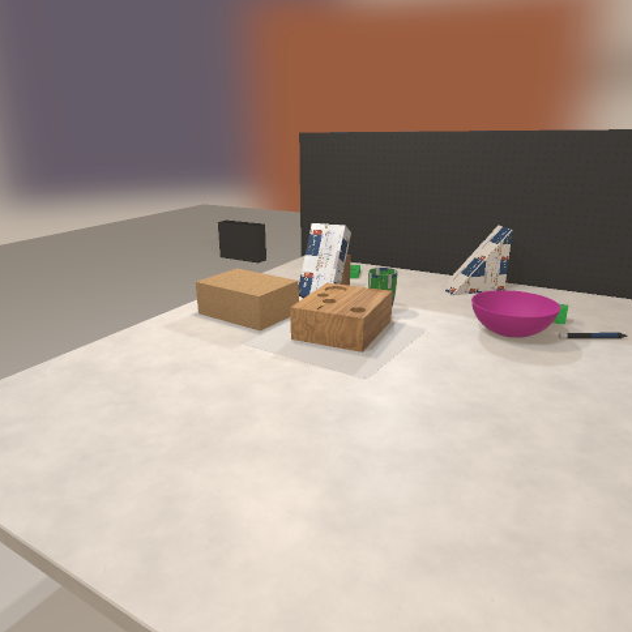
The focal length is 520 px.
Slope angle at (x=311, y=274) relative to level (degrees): 60
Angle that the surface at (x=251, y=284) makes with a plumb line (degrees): 90
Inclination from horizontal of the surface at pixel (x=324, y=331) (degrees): 90
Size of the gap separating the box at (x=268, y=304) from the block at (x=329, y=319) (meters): 0.055
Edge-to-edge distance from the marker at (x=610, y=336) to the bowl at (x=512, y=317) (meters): 0.025
